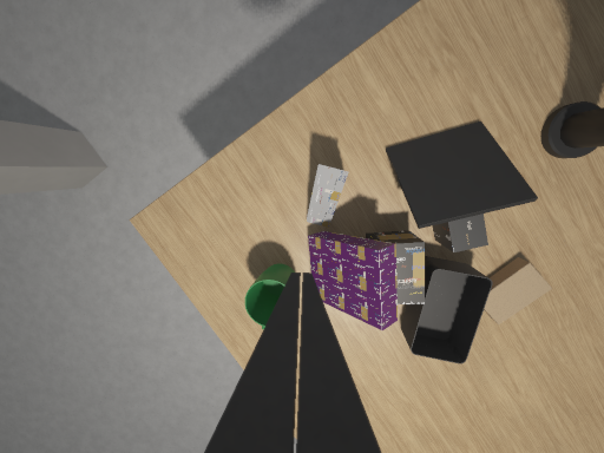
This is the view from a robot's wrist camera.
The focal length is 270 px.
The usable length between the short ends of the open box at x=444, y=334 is 16.9 cm.
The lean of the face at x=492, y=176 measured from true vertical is 48 degrees.
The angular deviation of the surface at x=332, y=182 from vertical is 44 degrees.
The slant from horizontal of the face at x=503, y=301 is 0 degrees.
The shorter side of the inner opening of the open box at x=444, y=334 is 9.8 cm.
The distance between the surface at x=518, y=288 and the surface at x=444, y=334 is 16.5 cm.
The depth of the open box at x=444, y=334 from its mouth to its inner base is 7.1 cm.
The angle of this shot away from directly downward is 13 degrees.
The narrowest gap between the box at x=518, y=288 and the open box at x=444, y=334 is 0.9 cm.
